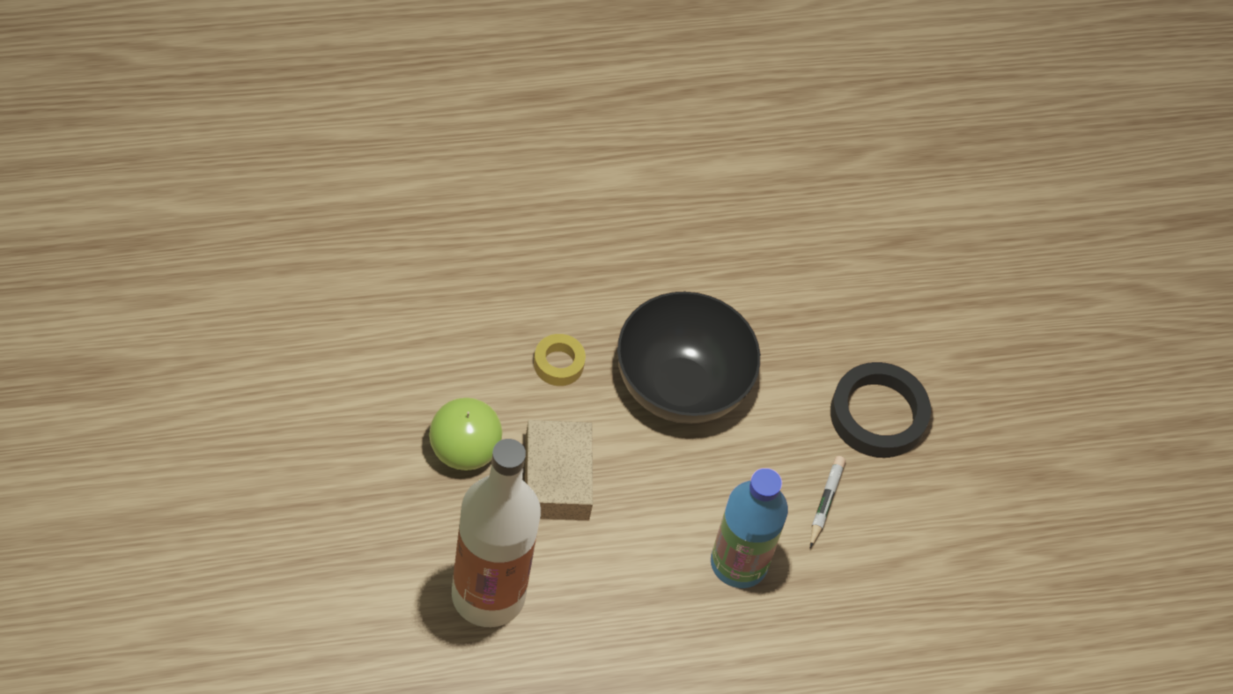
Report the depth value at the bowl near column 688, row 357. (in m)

2.67

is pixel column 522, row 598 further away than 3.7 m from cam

no

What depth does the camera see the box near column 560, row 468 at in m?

2.54

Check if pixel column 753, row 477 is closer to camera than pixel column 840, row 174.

yes

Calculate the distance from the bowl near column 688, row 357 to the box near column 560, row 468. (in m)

0.22

